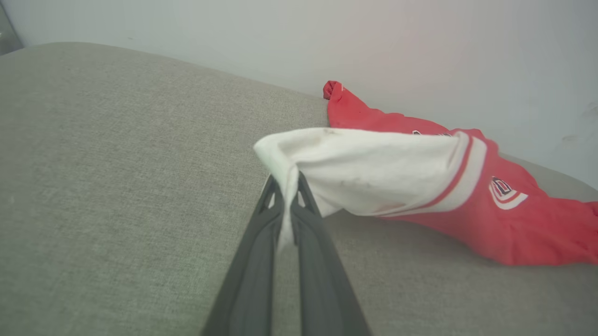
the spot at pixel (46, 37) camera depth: 48 cm.
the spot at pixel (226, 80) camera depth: 32 cm.
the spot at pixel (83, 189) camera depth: 15 cm.
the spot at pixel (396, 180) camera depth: 12 cm.
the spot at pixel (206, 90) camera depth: 28 cm.
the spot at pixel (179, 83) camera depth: 28 cm.
